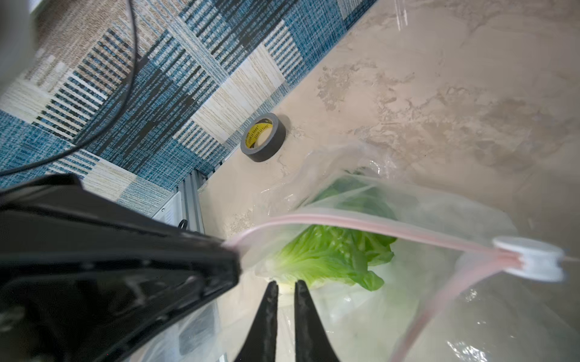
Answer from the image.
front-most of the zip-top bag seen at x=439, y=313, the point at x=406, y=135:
The zip-top bag seen at x=439, y=313
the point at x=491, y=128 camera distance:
24.2 cm
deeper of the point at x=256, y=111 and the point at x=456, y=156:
The point at x=256, y=111
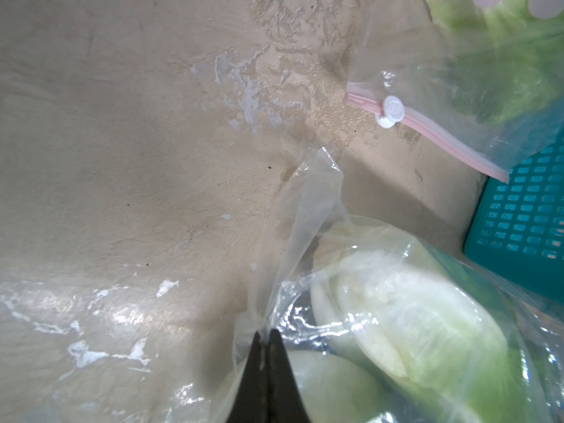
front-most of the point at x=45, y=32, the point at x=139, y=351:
The point at x=45, y=32
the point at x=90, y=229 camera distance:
11.0 cm
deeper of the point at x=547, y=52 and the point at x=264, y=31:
The point at x=547, y=52
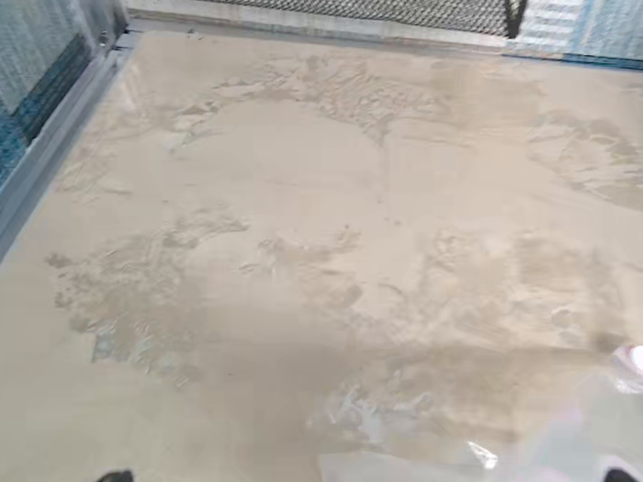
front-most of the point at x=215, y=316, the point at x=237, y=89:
The point at x=215, y=316
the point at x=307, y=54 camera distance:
47.1 cm
